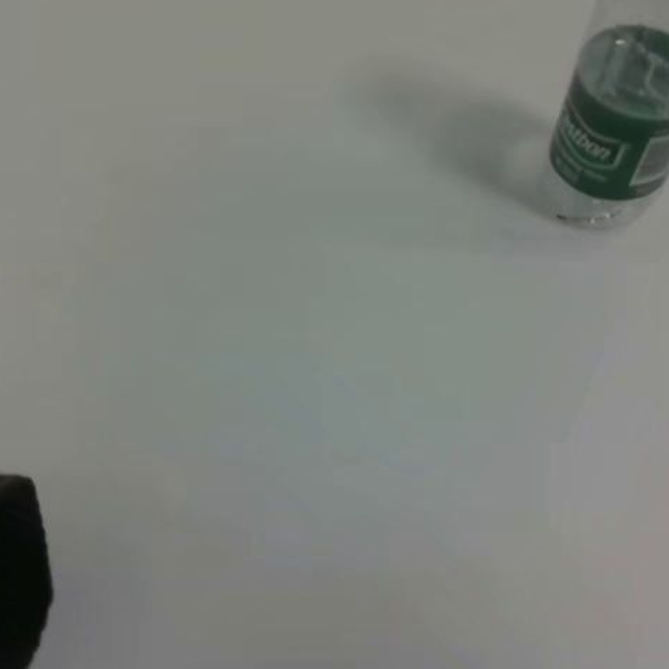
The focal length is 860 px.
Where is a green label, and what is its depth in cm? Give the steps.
Location: (613, 153)
Edge pixels: (601, 198), (658, 31)
Apparent size = √((658 - 601)² + (198 - 31)²) = 176 px
Actual size ≈ 8.0 cm
Distance = focal length × actual size / apparent size = 860 × 8.0 / 176 = 39.1 cm
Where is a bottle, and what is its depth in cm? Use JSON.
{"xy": [645, 76], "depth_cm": 34.4}
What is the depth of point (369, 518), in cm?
32.5
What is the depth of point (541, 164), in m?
0.45
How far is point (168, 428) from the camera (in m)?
0.35
